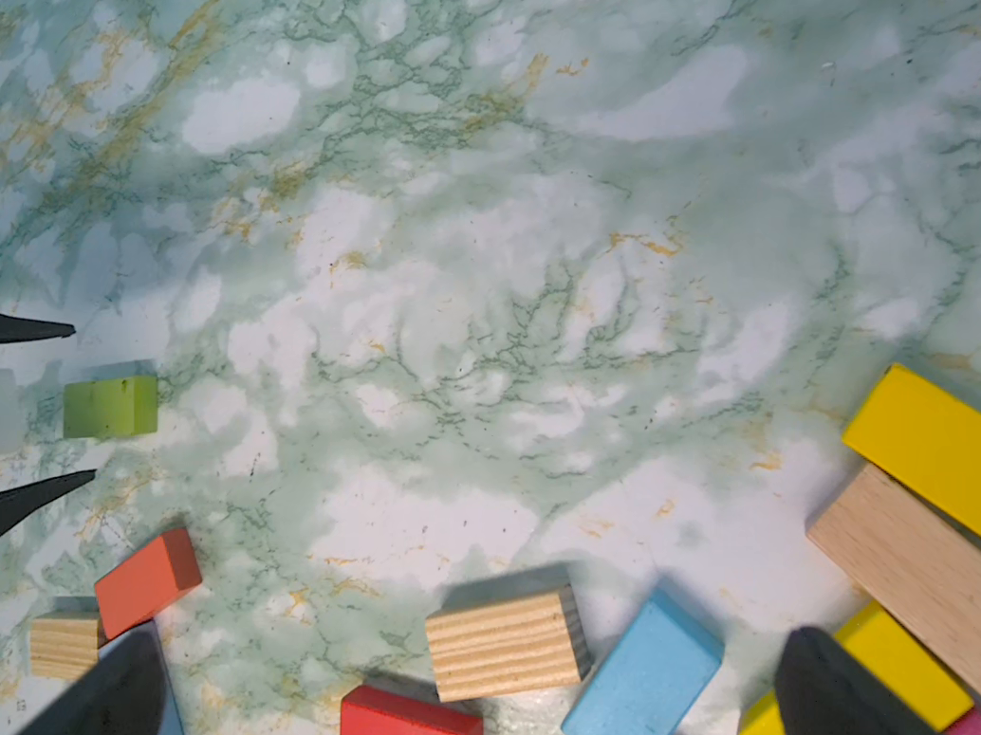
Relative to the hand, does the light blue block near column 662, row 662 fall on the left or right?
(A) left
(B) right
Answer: (B) right
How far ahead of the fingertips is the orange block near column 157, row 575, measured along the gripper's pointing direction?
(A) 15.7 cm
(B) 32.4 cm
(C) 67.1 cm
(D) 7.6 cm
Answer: (A) 15.7 cm
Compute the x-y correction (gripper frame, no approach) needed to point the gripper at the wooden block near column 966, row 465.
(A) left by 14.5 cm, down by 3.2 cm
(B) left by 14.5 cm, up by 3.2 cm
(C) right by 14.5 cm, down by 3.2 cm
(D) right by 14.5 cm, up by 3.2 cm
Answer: (C) right by 14.5 cm, down by 3.2 cm
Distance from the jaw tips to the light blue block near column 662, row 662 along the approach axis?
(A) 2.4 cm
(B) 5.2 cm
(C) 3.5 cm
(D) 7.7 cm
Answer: (D) 7.7 cm
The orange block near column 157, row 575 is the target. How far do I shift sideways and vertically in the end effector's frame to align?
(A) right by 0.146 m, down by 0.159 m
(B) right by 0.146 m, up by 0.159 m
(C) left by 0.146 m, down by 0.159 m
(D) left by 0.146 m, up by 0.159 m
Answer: (C) left by 0.146 m, down by 0.159 m
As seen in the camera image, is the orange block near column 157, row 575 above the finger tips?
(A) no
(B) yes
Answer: (B) yes
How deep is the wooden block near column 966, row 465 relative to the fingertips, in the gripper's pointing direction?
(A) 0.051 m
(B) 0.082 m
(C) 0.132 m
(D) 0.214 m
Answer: (B) 0.082 m
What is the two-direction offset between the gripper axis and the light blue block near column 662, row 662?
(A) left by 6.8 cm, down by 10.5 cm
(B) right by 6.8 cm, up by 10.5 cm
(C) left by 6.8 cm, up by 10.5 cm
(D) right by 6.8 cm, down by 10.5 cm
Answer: (D) right by 6.8 cm, down by 10.5 cm
